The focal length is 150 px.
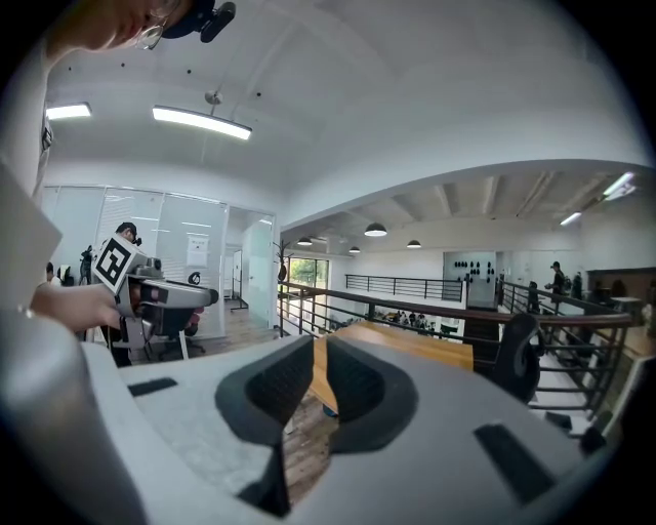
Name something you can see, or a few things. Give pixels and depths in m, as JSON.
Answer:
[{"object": "table", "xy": [410, 345], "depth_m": 0.954}]

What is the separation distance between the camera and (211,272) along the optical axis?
7.379 feet

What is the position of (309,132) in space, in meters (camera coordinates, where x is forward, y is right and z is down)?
(2.212, -0.211, -2.198)

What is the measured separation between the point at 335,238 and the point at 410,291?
392.4cm

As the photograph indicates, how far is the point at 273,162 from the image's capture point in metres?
2.854

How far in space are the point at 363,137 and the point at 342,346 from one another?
8.007ft

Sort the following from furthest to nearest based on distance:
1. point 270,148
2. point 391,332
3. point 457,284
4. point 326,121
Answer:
point 457,284, point 270,148, point 326,121, point 391,332

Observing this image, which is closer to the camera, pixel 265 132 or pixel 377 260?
pixel 265 132

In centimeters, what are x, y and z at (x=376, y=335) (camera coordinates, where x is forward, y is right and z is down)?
(114.2, 44.8, 61.1)

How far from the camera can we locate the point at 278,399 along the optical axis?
61 millimetres

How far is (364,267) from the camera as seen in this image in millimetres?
7463

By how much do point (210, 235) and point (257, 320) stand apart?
2065 millimetres

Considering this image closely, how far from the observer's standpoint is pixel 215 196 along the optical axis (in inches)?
87.13

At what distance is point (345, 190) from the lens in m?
1.922

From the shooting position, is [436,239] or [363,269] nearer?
[436,239]

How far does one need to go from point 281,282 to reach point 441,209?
5.646 m

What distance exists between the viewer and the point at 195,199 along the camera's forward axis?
2.017 meters

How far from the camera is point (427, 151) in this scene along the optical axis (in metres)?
1.156
